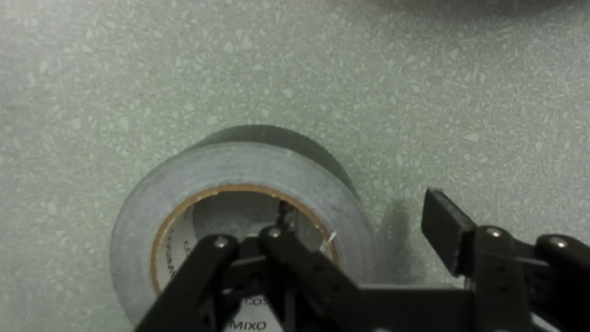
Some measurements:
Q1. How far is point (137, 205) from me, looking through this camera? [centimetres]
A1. 14.1 cm.

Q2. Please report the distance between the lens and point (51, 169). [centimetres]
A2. 19.2 cm.

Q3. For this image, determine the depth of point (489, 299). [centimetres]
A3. 8.1 cm.

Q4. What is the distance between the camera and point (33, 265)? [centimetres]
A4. 20.8 cm.

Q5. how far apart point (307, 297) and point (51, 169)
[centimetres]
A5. 17.9 cm.

